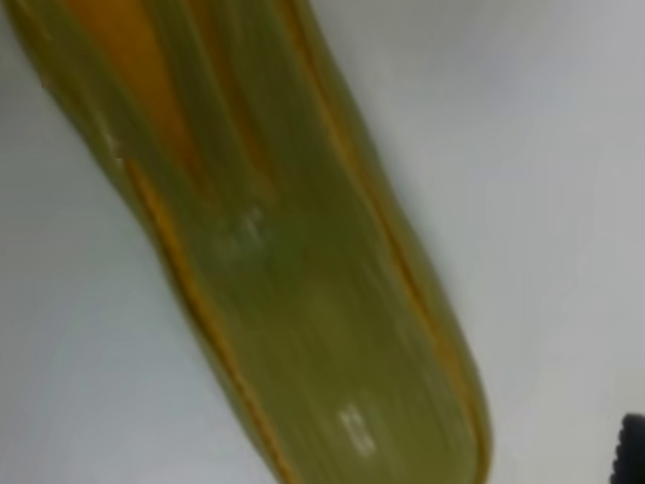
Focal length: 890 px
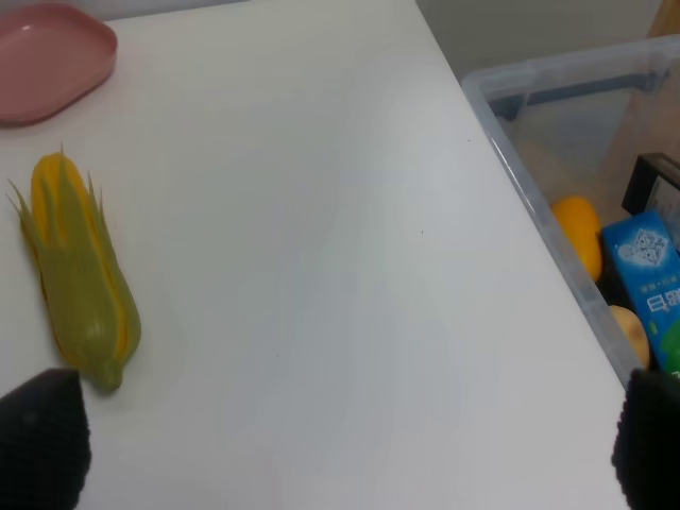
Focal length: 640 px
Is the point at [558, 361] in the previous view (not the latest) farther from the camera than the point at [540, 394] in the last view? No.
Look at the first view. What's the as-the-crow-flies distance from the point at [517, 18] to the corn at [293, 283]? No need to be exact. Roughly 0.08 m.
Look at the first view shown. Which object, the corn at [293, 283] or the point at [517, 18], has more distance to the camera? The point at [517, 18].
